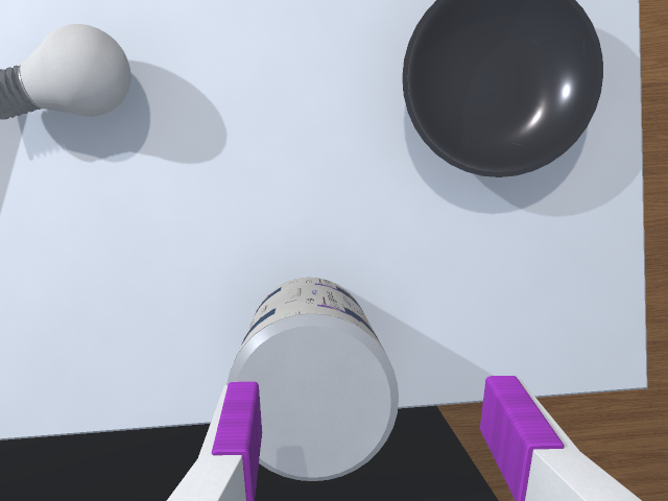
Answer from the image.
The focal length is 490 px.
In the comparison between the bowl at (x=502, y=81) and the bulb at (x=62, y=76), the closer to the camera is the bulb.
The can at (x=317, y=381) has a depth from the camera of 20.3 centimetres.
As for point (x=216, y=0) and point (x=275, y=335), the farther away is point (x=216, y=0).
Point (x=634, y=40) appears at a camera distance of 30.8 centimetres.
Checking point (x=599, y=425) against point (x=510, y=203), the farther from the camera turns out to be point (x=599, y=425).
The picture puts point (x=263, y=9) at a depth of 29.2 centimetres.
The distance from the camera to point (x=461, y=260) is 31.4 centimetres.
